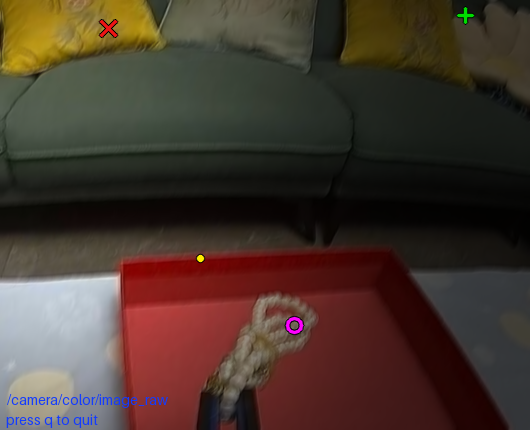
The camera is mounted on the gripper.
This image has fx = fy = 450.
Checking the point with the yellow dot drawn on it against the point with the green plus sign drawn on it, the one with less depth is the point with the yellow dot drawn on it.
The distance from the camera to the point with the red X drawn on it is 104 centimetres.
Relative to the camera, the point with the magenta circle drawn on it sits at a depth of 16 centimetres.
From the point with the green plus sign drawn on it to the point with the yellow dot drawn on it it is 156 centimetres.
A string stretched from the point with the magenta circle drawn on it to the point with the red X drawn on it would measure 110 centimetres.
